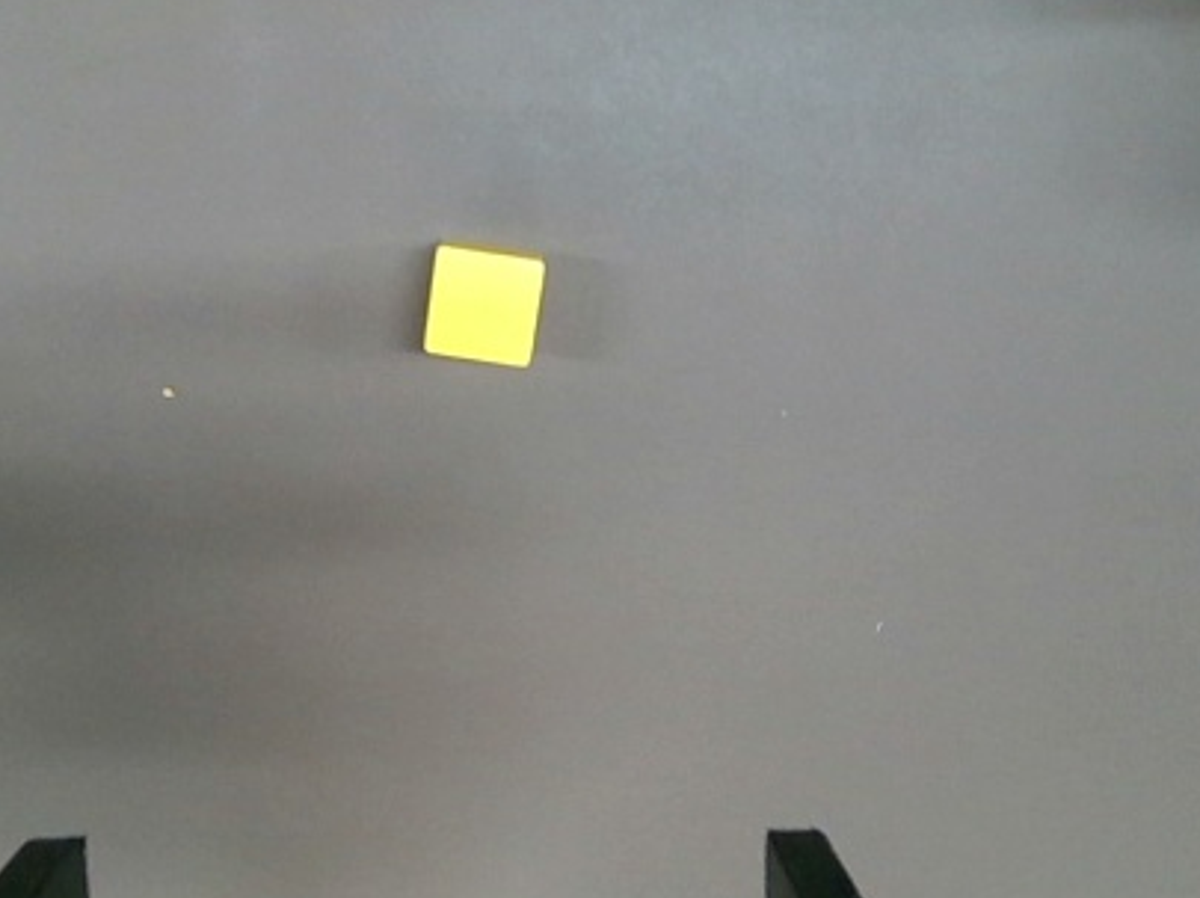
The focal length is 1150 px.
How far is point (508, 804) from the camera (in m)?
0.635
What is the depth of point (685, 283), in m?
0.567
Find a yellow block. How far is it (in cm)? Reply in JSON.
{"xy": [487, 291], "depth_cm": 52.0}
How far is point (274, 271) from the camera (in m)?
0.567
